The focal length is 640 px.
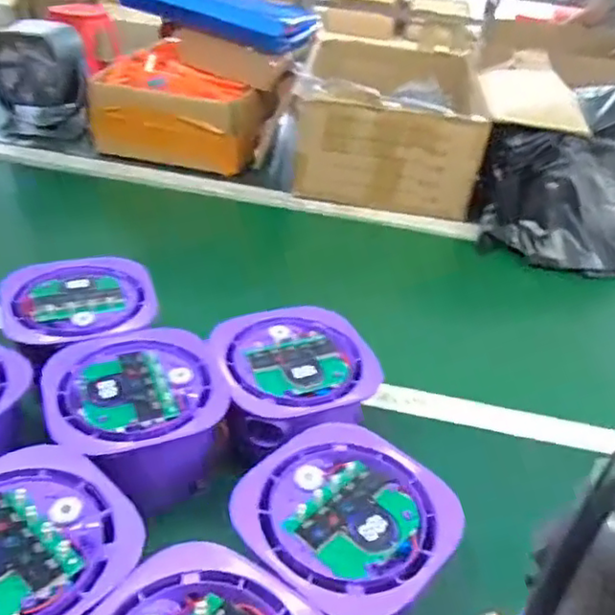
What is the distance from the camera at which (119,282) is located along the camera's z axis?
64.8 centimetres

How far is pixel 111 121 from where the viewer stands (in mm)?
1106

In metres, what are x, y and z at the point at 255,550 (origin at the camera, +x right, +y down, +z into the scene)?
(-0.034, 0.156, 0.409)

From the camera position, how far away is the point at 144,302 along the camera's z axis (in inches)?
24.63

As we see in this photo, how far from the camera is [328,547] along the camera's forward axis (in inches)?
16.51

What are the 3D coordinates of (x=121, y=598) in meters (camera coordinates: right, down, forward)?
(-0.111, 0.173, 0.379)

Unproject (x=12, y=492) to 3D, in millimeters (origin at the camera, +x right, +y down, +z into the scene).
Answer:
(-196, 123, 424)

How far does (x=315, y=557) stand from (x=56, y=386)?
0.824 feet

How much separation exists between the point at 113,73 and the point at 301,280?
47.1 centimetres

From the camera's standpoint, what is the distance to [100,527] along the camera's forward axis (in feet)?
1.37

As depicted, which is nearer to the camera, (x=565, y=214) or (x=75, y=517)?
(x=75, y=517)

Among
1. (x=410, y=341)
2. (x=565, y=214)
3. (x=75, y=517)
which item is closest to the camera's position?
(x=75, y=517)

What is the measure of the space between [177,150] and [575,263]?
67.1cm

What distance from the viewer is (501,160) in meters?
0.98

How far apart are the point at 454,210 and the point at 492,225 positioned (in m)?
0.07

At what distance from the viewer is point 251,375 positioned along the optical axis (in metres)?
0.55

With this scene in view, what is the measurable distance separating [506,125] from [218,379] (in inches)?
25.71

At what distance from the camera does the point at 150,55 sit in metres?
1.18

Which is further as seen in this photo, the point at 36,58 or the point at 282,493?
the point at 36,58

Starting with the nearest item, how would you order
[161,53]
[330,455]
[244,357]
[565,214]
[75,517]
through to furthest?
[75,517] < [330,455] < [244,357] < [565,214] < [161,53]

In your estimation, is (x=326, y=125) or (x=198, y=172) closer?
(x=326, y=125)

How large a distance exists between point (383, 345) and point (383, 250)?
0.16 m

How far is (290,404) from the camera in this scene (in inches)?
21.12
